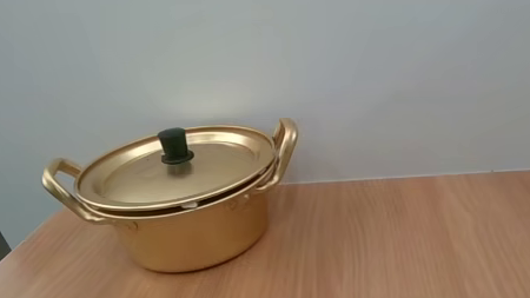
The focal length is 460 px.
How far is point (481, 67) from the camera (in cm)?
43.4
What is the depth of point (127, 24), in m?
0.431
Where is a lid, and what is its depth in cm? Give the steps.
Location: (176, 167)
Edge pixels: (75, 190), (272, 144)
Apparent size = sqrt((272 - 75)**2 + (190 - 144)**2) = 202 px
Real size ~ 16.6 cm
Distance from the camera = focal length * real size / apparent size = 460 * 16.6 / 202 = 37.8 cm
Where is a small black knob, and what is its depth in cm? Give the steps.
Location: (173, 138)
Edge pixels: (172, 129), (178, 162)
Apparent size = sqrt((178 - 172)**2 + (162 - 129)**2) = 34 px
Real size ~ 2.8 cm
Distance from the camera = focal length * real size / apparent size = 460 * 2.8 / 34 = 37.9 cm
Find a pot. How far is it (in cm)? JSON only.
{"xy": [180, 193], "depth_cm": 34.5}
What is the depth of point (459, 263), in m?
0.359
